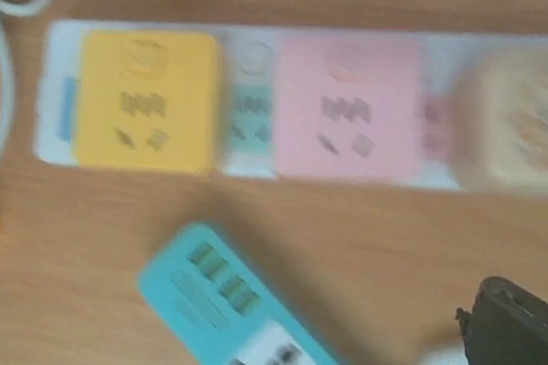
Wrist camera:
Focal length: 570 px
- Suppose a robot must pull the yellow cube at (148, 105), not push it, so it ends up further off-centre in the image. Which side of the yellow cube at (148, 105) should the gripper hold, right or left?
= left
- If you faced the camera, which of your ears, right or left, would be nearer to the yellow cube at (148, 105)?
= right
